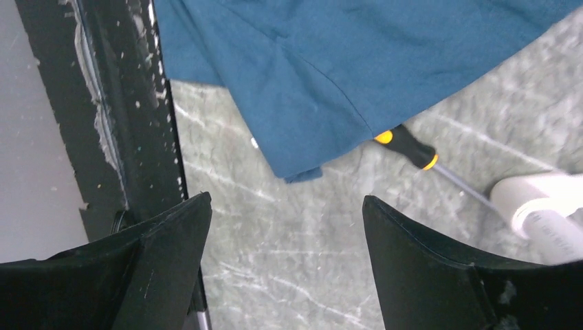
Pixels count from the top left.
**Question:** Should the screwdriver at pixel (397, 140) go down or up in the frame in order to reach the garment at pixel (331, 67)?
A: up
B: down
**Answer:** A

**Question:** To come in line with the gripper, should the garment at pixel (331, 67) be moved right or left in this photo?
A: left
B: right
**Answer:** A

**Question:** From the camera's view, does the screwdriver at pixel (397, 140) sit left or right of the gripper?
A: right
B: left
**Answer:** A

